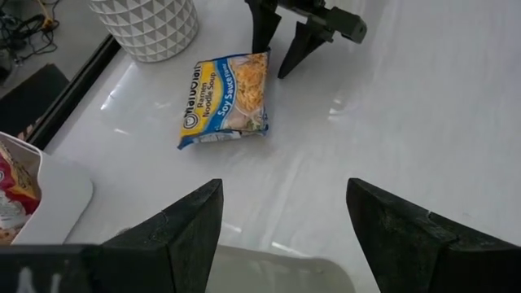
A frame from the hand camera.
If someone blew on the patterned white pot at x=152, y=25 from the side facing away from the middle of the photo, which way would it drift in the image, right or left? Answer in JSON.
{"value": "right"}
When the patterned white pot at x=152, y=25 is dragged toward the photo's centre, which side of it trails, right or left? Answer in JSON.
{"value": "left"}
